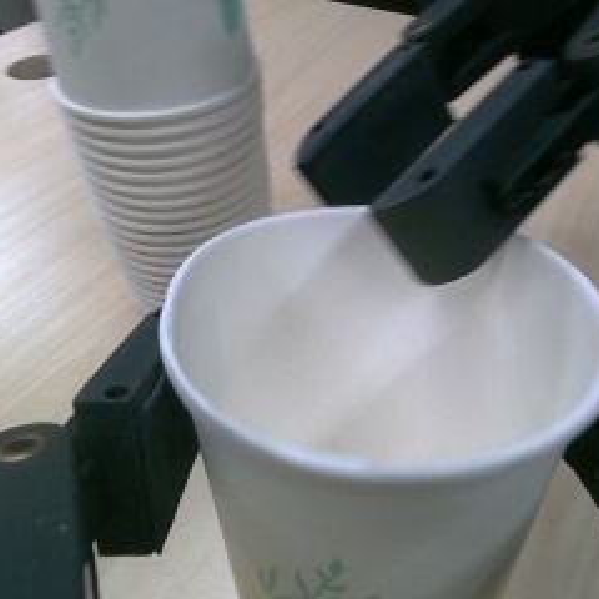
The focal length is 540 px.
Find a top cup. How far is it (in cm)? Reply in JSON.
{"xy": [148, 56], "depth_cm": 15.9}
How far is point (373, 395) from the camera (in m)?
0.117
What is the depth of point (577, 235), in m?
0.286
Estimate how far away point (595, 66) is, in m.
0.094
